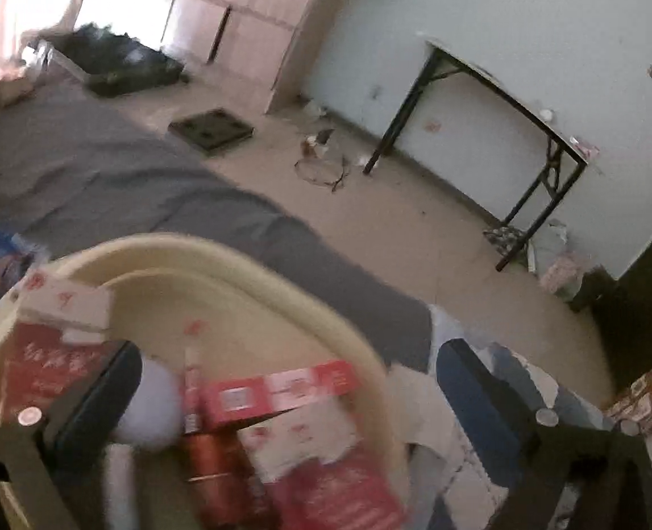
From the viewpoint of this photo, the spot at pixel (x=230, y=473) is 16.2 centimetres away.
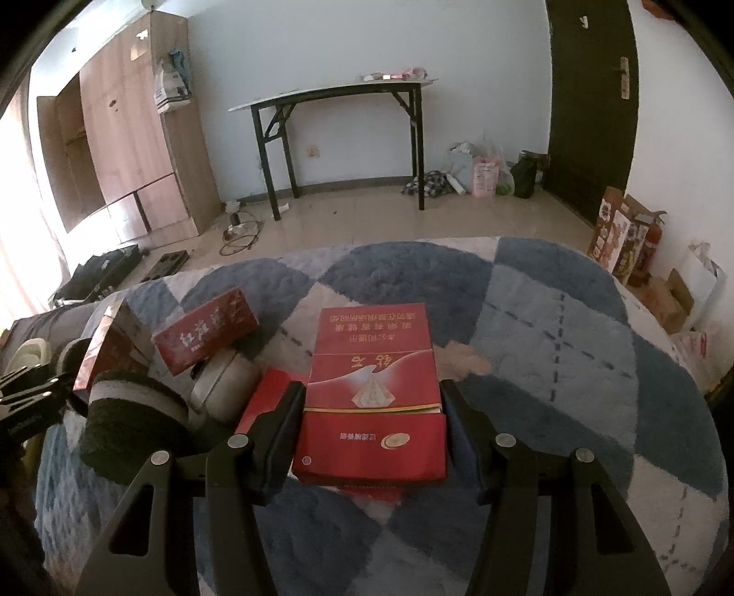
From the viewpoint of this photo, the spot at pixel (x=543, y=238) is 118.9 centimetres away.
